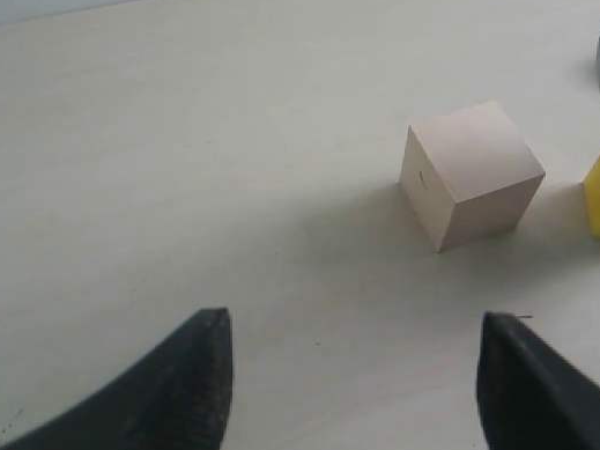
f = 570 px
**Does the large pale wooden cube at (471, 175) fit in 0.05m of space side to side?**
No

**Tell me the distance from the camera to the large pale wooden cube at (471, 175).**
0.43m

